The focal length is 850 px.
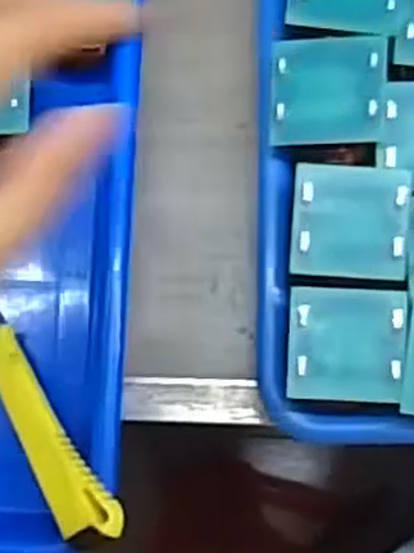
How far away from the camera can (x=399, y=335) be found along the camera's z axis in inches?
13.29

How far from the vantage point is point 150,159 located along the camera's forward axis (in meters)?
0.396

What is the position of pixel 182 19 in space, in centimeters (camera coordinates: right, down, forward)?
(-1.2, -12.2, 42.6)

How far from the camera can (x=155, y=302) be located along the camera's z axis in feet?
1.282

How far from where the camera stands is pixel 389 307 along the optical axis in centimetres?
34.1

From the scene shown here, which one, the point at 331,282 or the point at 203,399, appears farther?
the point at 203,399

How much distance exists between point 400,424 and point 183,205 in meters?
0.138

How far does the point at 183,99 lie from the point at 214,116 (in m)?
0.016

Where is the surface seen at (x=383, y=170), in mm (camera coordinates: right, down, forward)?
(72, -42, 351)

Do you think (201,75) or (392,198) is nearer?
(392,198)

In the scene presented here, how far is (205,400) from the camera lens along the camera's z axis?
0.383 meters

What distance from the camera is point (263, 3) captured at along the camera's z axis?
1.284 ft

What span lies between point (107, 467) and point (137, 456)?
1.468ft

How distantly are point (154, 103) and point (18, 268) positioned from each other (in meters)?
0.099

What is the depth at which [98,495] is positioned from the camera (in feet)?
1.105

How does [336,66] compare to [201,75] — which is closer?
[336,66]

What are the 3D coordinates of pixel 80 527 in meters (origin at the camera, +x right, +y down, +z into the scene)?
(-0.050, 0.100, 0.330)

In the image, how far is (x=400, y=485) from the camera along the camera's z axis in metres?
0.686

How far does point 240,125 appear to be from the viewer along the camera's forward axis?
1.327ft

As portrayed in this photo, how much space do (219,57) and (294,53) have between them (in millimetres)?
65

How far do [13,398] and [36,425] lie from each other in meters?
0.016
